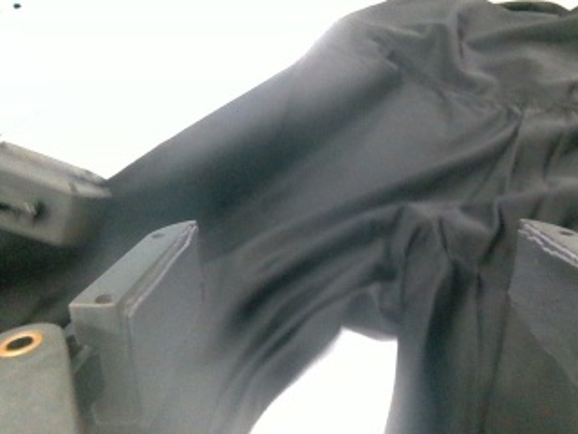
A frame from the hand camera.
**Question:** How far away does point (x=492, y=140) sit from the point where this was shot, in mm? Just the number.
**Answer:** 206

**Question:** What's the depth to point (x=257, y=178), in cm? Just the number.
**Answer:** 21.5

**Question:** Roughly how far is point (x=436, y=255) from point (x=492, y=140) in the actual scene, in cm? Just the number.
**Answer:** 9.7

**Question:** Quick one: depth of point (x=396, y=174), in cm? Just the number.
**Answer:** 20.9

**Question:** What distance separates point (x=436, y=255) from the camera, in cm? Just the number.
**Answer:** 14.9

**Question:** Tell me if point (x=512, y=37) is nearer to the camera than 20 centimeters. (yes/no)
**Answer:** no

